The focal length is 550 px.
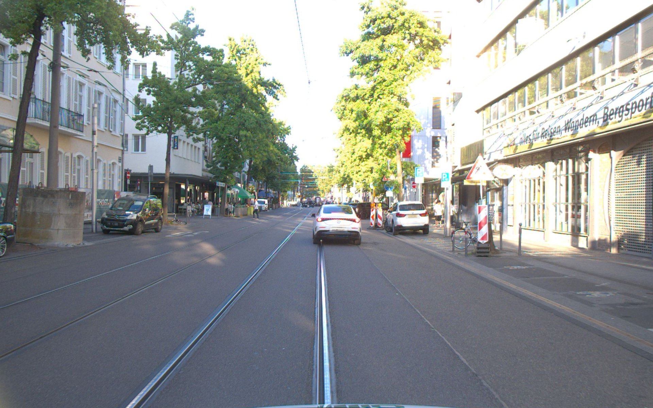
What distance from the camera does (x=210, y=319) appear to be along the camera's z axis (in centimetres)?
721

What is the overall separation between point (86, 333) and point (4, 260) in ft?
33.1

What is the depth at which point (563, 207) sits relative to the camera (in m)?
21.5

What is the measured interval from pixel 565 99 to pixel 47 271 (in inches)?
611

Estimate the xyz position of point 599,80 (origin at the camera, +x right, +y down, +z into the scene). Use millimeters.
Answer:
(7605, -3266, 15599)

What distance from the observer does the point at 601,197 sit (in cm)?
1856

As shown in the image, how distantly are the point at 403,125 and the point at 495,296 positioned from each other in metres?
25.5

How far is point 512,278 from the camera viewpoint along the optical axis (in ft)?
39.0

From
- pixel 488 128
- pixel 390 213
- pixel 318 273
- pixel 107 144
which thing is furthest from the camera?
pixel 107 144

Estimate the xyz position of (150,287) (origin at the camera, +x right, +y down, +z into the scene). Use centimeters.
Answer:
(-329, 149, 995)

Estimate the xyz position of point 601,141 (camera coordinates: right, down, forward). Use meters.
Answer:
(9.07, -1.89, 18.46)

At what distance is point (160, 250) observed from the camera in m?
17.5

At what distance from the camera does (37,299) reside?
8.57 m

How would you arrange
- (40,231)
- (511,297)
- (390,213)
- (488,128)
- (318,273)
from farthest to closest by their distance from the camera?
(390,213), (488,128), (40,231), (318,273), (511,297)

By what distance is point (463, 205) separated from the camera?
36016 mm

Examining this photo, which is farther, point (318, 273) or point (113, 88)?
point (113, 88)

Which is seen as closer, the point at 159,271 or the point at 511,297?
the point at 511,297

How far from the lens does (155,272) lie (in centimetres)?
1193

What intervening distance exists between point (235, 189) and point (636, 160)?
2109 inches

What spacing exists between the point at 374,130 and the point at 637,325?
3127cm

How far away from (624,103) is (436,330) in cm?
1268

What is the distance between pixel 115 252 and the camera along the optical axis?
645 inches
